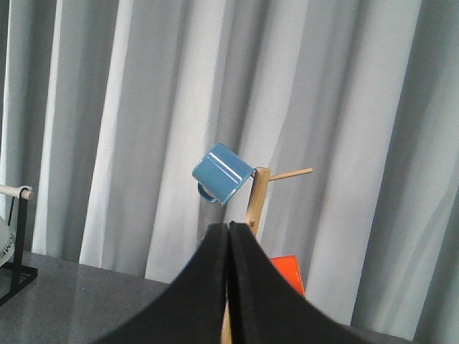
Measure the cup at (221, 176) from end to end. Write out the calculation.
Actual size ≈ 6.8 cm
Endpoints: (202, 158), (236, 190)
Size in the image = √((236 - 202)² + (190 - 158)²) = 47 px
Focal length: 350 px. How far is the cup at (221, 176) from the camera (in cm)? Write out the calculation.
Depth = focal length × actual size / size in the image = 350 × 6.8 / 47 = 50.6 cm
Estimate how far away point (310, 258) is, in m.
0.68
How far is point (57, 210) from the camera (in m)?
0.71
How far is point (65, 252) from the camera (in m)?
0.73
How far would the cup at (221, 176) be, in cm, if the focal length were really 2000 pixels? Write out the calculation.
Depth = focal length × actual size / size in the image = 2000 × 6.8 / 47 = 289.4 cm
